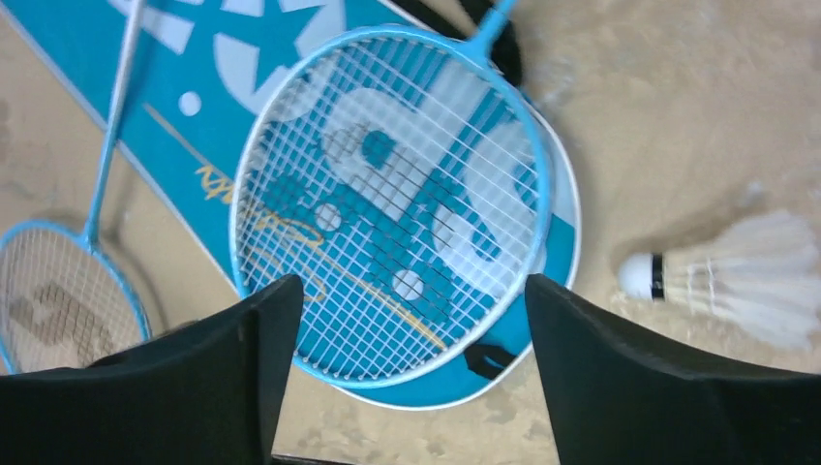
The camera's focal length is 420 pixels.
How far must the fingertips go to be at the shuttlecock at 743,278?
Close to 20.4 centimetres.
